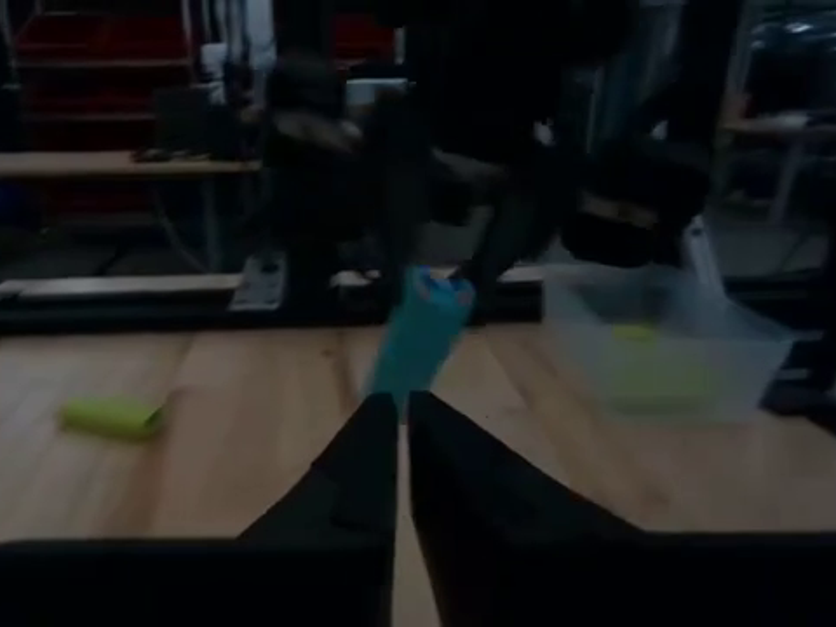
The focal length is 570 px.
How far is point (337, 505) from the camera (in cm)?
6.3
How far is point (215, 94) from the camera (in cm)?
251.9
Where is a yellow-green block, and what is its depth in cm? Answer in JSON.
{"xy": [121, 418], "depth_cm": 39.2}
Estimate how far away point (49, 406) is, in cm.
43.2
